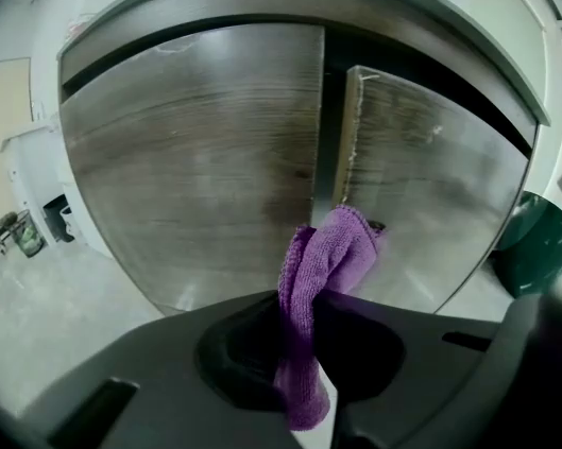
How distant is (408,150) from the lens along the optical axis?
3.43 inches

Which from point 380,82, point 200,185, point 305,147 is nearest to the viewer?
point 380,82

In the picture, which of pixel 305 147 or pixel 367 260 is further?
pixel 305 147

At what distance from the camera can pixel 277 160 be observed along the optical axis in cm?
13.9

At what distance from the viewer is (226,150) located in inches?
5.29

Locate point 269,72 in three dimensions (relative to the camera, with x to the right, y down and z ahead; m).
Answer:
(-0.011, -0.120, 0.096)

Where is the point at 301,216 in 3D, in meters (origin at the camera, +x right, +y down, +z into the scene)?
(0.022, -0.009, 0.172)

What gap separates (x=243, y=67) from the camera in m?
0.093

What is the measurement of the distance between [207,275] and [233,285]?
0.044 m

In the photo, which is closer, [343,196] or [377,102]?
[377,102]

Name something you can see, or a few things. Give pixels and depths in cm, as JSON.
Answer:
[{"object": "sink cabinet", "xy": [188, 182], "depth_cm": 15.5}]

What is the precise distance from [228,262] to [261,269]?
1.86 inches

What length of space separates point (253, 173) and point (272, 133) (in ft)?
0.137

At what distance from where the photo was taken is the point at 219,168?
14.5cm

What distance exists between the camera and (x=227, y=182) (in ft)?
0.501

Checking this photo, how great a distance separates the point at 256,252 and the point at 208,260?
3.00 inches

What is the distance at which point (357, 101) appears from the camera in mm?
72

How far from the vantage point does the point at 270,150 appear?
0.134 metres
